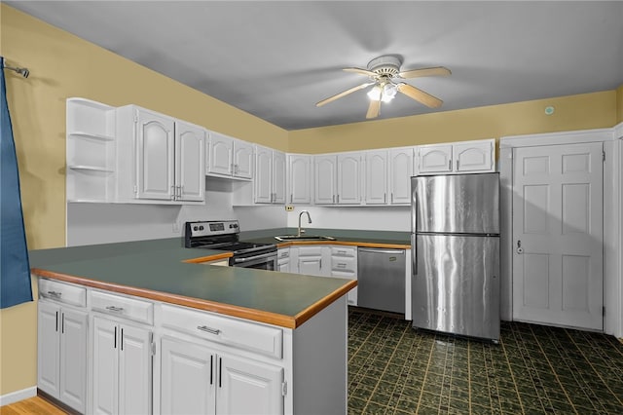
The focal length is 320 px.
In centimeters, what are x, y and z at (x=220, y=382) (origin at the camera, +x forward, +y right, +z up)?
(136, -39, -75)

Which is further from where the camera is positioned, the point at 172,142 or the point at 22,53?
the point at 172,142

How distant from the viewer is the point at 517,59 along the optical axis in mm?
2689

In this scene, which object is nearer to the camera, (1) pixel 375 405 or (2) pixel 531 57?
(1) pixel 375 405

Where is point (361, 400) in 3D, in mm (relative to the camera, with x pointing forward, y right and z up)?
(2162, 343, -1320)

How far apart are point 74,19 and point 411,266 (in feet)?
12.1

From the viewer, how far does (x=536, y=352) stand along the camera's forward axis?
2938 millimetres

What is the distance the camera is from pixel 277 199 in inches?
171

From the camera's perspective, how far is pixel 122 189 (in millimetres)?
2477

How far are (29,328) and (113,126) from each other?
1.54 metres

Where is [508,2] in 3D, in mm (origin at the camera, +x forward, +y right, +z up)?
(1956, 1218, 1267)

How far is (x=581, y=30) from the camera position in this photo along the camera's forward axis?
2.25 metres

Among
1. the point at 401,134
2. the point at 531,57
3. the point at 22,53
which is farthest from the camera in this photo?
the point at 401,134

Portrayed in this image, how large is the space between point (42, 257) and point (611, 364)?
4540 millimetres

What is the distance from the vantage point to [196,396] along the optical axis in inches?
56.3

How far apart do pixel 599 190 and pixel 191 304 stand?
4.25m

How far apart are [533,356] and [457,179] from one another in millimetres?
1754

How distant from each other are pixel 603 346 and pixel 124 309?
4.17 metres

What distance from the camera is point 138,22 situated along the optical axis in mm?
2186

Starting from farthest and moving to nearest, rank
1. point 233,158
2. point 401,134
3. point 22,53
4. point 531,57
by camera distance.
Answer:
1. point 401,134
2. point 233,158
3. point 531,57
4. point 22,53

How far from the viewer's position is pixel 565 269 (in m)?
3.59

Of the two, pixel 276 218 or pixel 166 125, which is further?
pixel 276 218

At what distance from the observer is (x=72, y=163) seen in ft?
7.52
